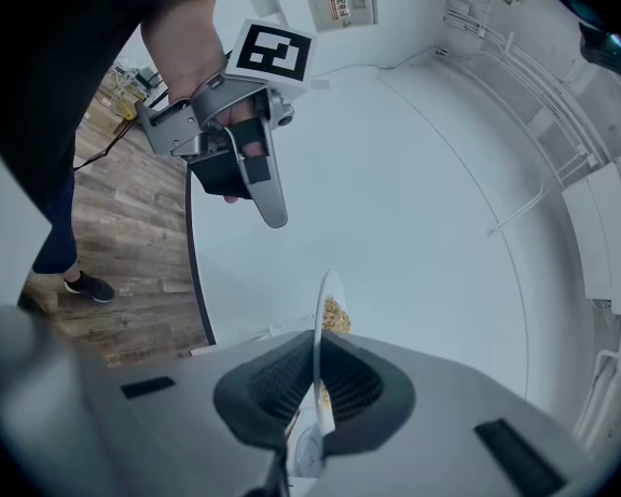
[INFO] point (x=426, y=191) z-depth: 31.8 inches.
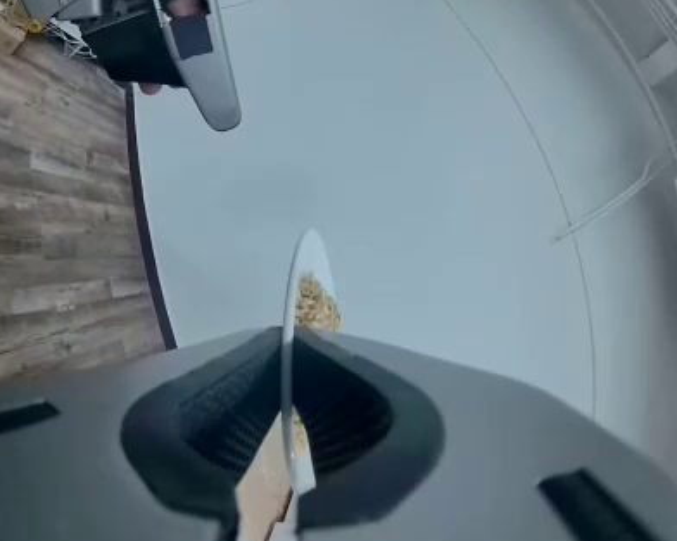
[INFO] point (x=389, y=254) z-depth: 44.8 inches.
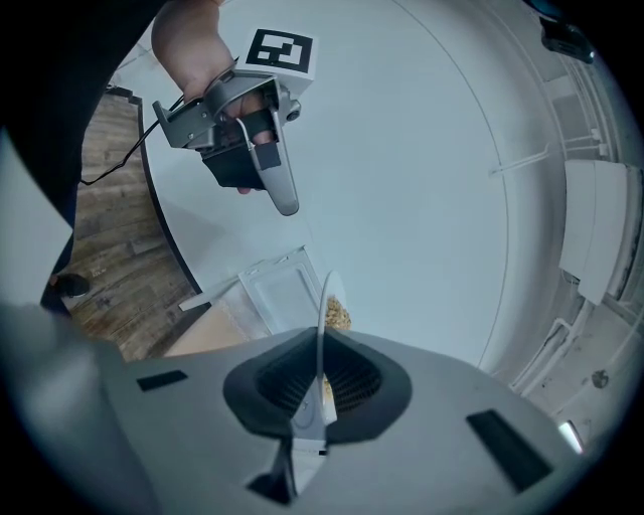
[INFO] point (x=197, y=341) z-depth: 10.1 inches.
